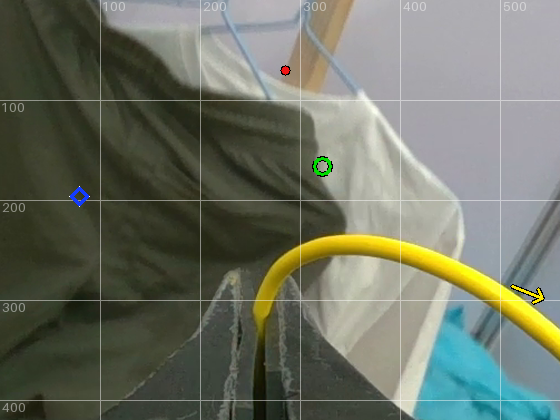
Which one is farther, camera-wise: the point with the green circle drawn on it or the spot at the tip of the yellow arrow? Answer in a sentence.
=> The spot at the tip of the yellow arrow is further.
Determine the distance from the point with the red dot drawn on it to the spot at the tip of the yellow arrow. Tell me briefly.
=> roughly 672 millimeters
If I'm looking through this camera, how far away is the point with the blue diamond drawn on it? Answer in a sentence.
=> It's about 691 millimeters away.
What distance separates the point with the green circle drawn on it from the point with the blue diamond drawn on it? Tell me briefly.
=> Roughly 235 millimeters in a straight line.
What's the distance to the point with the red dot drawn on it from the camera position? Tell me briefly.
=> 686 millimeters or so.
